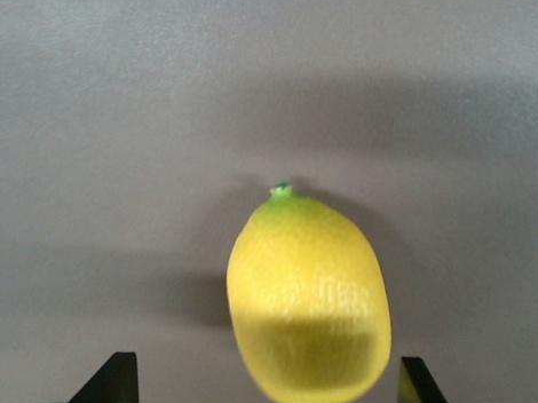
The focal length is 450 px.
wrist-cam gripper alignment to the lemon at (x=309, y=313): right by 0.01 meters, up by 0.03 meters
